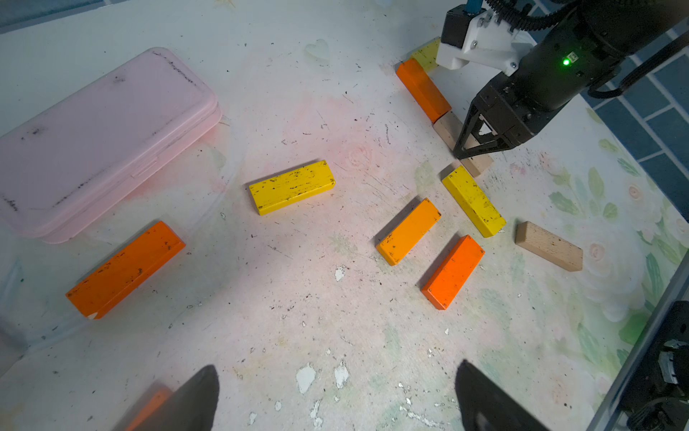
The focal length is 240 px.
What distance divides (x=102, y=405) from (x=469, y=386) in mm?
277

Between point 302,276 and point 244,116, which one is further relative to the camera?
point 244,116

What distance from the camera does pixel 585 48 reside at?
0.183 meters

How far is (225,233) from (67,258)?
0.132 meters

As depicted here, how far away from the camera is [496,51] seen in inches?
9.17

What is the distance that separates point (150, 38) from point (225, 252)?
25.5cm

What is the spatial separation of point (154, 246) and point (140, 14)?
26.9cm

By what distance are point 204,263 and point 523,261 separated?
382 millimetres

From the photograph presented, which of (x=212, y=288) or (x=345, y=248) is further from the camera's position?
(x=345, y=248)

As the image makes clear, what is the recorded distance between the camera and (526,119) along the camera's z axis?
0.227m

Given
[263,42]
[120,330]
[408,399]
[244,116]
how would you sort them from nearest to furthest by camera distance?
[120,330], [408,399], [244,116], [263,42]

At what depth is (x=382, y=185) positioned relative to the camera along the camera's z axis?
29.6 cm

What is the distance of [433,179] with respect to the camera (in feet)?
1.030

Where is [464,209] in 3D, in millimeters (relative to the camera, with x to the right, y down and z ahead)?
(163, -23, 310)

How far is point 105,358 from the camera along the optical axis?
204mm

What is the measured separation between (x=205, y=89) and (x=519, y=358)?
444 mm

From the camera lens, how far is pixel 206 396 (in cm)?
8.2

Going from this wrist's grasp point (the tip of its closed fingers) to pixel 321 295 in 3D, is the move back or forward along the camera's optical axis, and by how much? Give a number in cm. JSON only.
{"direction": "forward", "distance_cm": 15.6}

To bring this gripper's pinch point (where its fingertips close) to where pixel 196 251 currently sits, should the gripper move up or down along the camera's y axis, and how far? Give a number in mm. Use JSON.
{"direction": "up", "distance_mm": 30}

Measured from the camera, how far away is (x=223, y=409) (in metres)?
0.212

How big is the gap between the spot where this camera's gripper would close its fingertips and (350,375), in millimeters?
168

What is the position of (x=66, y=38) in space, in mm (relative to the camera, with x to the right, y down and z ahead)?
(-292, -194, 262)

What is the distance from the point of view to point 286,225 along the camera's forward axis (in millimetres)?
261

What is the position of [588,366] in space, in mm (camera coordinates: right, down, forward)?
(315, 159, 300)

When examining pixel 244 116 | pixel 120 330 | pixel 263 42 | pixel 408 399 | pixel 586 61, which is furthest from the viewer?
pixel 263 42

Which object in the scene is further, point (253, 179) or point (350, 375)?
point (253, 179)

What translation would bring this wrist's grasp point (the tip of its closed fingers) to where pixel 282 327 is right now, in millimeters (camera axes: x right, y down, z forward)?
(-54, 39, 142)
